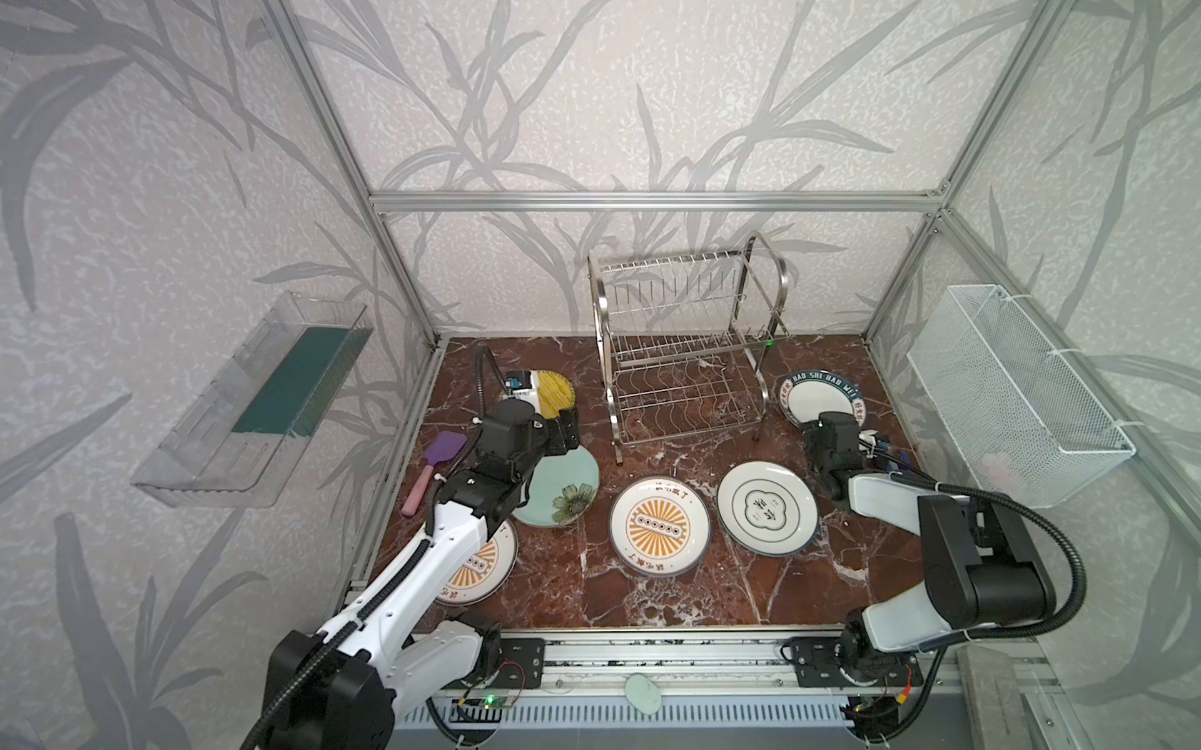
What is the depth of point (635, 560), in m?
0.85
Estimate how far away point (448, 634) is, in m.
0.61
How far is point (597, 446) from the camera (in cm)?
103.2
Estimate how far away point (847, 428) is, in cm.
74.1
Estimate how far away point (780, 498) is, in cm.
93.9
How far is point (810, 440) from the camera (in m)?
0.88
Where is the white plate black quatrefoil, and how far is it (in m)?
(768, 509), 0.928 m
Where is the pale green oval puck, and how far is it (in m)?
(638, 688), 0.714 m
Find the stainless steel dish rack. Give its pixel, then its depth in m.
(682, 352), 0.762 m
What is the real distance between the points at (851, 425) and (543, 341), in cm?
79.3
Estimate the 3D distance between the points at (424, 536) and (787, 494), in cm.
70.6
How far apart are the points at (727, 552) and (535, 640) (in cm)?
37.5
